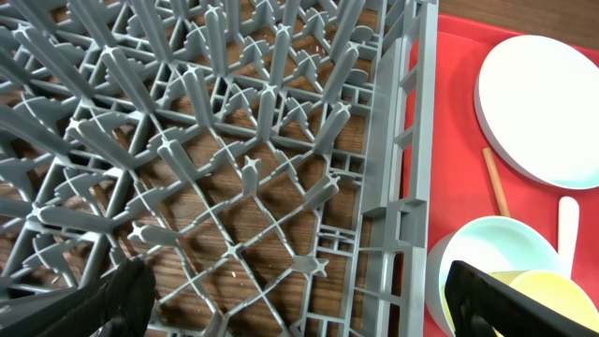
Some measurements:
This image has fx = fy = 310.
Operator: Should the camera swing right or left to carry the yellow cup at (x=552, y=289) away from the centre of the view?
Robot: Left.
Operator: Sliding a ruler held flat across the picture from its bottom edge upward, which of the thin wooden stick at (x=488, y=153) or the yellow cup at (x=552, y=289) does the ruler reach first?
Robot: The yellow cup.
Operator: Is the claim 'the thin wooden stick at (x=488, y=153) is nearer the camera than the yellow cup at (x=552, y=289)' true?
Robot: No.
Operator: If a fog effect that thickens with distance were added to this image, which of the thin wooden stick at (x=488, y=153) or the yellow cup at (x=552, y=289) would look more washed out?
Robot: The thin wooden stick.
